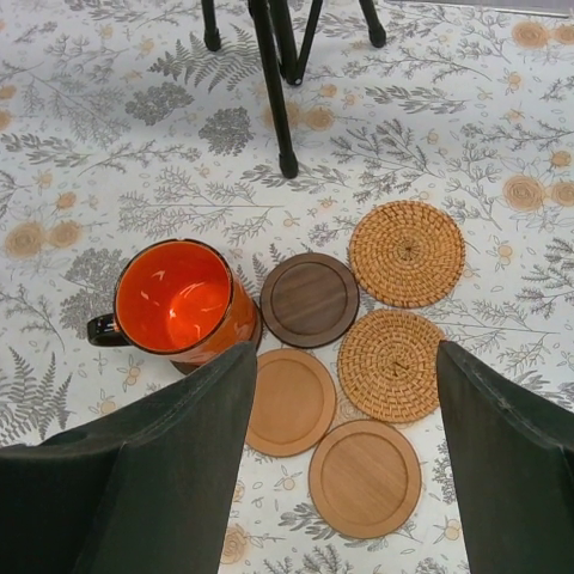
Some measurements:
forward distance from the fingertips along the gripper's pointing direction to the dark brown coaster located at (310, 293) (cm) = 19.2
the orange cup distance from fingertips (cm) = 29.8
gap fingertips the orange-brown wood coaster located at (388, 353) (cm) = 26.0
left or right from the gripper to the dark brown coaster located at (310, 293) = left
